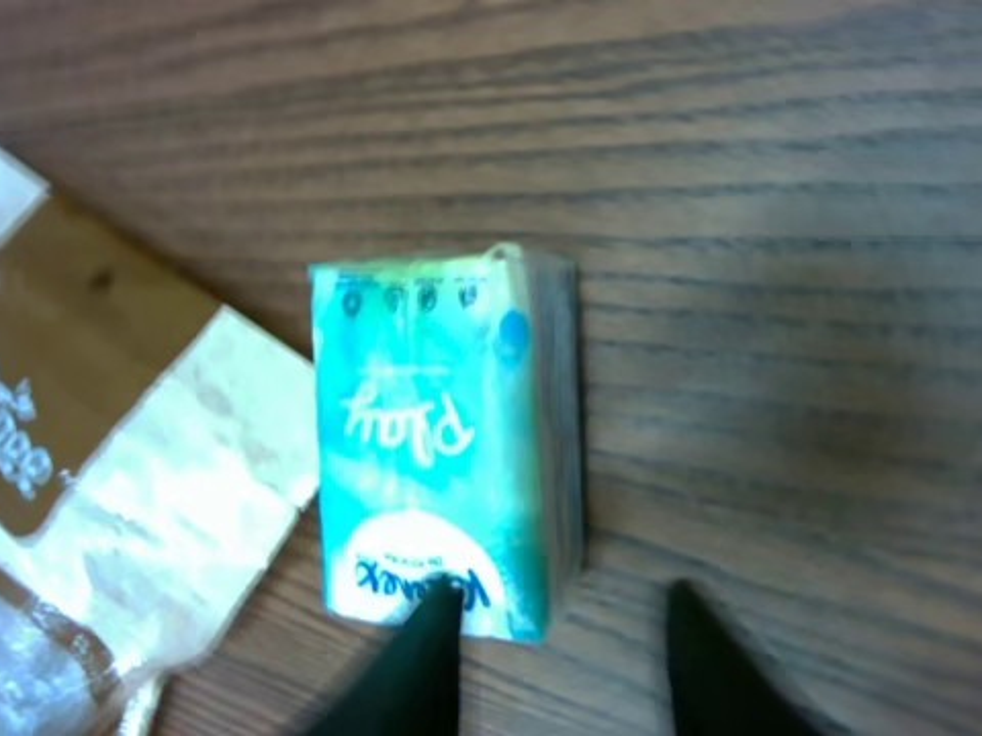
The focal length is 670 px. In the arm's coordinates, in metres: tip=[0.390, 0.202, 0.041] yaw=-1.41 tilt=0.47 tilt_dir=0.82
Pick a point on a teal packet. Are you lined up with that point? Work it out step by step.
Teal packet: pixel (440, 330)
Going straight down, the gripper lands at: (651, 515)
Error right in the picture ≈ -0.033 m
Error up in the picture ≈ 0.039 m
Picture right, in the arm's axes = (cos(yaw), sin(yaw)) = (cos(-1.41), sin(-1.41)) = (0.160, -0.987)
Picture up, in the arm's axes = (-sin(yaw), cos(yaw)) = (0.987, 0.160)
Move = error right · picture right + error up · picture up = -0.033 · (0.160, -0.987) + 0.039 · (0.987, 0.160) = (0.033, 0.039) m
Goal = tip + move = (0.390, 0.202) + (0.033, 0.039) = (0.423, 0.241) m
Distance to move = √(0.033² + 0.039²) = 0.051 m
Lined up (within 0.02 m)? 0.051 ≥ 0.02, so no
